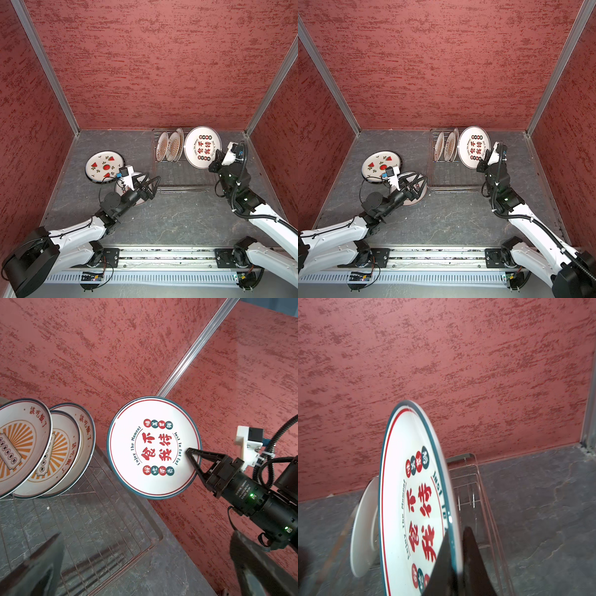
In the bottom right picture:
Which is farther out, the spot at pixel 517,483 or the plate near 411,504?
Farther: the spot at pixel 517,483
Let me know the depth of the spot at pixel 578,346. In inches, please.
Approximately 16.1 inches.
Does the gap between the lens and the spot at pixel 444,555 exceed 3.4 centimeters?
yep
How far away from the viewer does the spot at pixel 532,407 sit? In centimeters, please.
49.4 centimeters or so.
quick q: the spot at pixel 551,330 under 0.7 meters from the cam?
yep
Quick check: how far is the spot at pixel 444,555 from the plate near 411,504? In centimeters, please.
Just about 11.0 centimeters.
